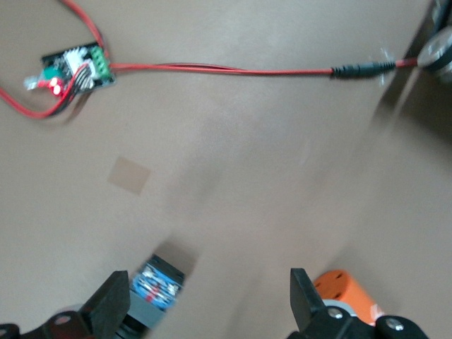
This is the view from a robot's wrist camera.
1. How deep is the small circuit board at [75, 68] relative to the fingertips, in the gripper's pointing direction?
about 6.6 centimetres
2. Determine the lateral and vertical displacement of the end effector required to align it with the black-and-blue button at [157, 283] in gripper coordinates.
left by 4.3 centimetres, then down by 2.4 centimetres
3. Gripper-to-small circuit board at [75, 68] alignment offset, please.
left by 11.3 centimetres, then up by 14.0 centimetres
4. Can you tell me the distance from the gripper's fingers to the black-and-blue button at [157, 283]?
about 6.1 centimetres
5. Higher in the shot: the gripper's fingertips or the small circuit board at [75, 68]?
the small circuit board at [75, 68]
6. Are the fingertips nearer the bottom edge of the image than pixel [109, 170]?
yes
